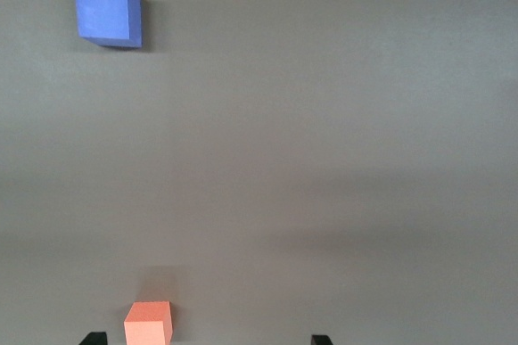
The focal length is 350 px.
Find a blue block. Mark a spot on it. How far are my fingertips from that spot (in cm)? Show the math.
Where the fingertips would meet: pixel (212, 340), depth ~ 16.4 cm
Blue block: pixel (109, 22), depth ~ 39.8 cm
Ahead = object depth - fingertip depth = 39.8 - 16.4 = 23.4 cm
Right of the fingertips ~ -13.6 cm
Down from the fingertips ~ -28.4 cm
Straight-line distance = sqrt(ahead**2 + right**2 + down**2) = sqrt(23.4**2 + (-13.6)**2 + (-28.4)**2) = 39.2 cm
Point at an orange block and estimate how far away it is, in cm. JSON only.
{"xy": [148, 327], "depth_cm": 52.8}
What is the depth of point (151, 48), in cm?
46.2
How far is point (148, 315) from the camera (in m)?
0.55
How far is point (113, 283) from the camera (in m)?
0.57
